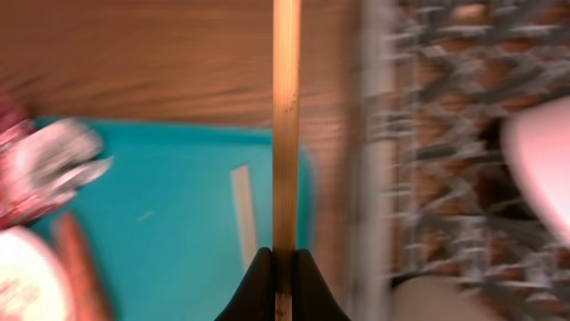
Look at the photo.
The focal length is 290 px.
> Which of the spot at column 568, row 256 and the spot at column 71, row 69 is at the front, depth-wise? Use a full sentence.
In the comparison between the spot at column 568, row 256 and the spot at column 71, row 69, the closer to the camera is the spot at column 568, row 256.
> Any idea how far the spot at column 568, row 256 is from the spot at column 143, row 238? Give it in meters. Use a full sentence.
The spot at column 568, row 256 and the spot at column 143, row 238 sit about 0.384 metres from each other.
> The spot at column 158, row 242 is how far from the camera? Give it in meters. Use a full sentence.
The spot at column 158, row 242 sits 0.288 metres from the camera.
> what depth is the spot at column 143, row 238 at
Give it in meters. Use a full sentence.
The spot at column 143, row 238 lies at roughly 0.290 metres from the camera.
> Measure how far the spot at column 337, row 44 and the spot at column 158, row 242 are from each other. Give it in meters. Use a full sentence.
The spot at column 158, row 242 lies at a distance from the spot at column 337, row 44 of about 0.267 metres.
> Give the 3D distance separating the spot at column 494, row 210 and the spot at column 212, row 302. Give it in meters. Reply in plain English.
Straight-line distance, the spot at column 494, row 210 to the spot at column 212, row 302: 0.273 metres.
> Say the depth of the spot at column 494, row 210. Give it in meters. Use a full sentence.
The image puts the spot at column 494, row 210 at a depth of 0.251 metres.
